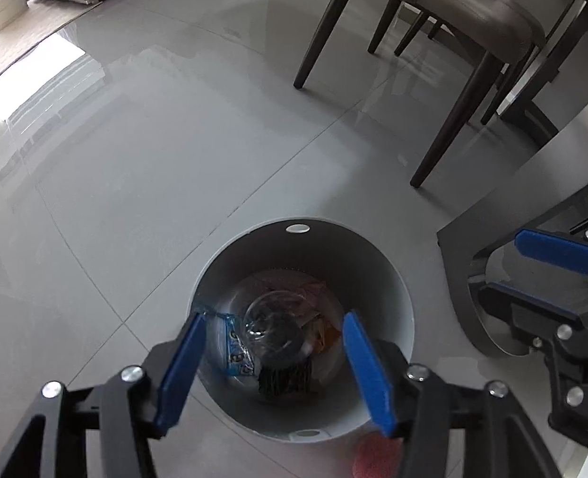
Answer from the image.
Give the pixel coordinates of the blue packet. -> (x=233, y=339)
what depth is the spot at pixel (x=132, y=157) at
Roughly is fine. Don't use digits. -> Fifty-nine centimetres.
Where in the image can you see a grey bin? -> (x=382, y=268)
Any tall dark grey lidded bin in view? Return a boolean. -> False
